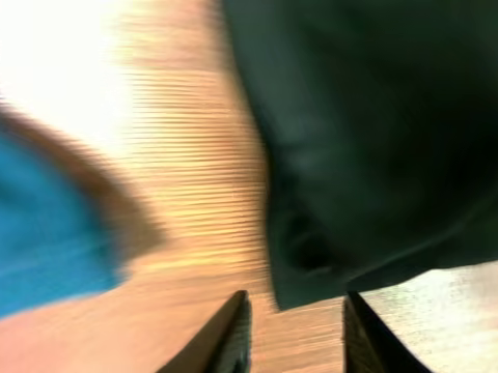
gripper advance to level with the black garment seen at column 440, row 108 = 103 mm
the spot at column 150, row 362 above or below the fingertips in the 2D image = Below
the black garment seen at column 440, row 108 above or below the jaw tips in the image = Above
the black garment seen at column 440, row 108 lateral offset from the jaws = Right: 73 mm
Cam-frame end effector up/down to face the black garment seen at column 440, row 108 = Up
